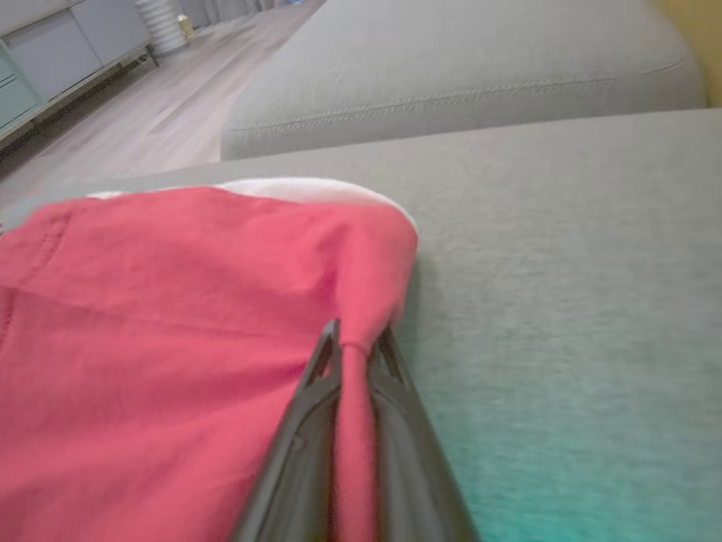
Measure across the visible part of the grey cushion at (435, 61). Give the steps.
True size ≈ 48.7 cm
Endpoints: (251, 82), (679, 35)
Size in the image = √((679 − 251)² + (82 − 35)²) = 431 px
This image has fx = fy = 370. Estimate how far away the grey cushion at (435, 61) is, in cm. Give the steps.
Distance from the camera = focal length × true size ÷ size in the image = 370 × 48.7 ÷ 431 = 41.8 cm
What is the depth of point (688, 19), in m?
0.38
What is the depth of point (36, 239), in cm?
12.9
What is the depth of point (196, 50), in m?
2.63
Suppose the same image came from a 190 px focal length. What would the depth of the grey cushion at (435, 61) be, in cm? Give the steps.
Distance from the camera = focal length × true size ÷ size in the image = 190 × 48.7 ÷ 431 = 21.5 cm
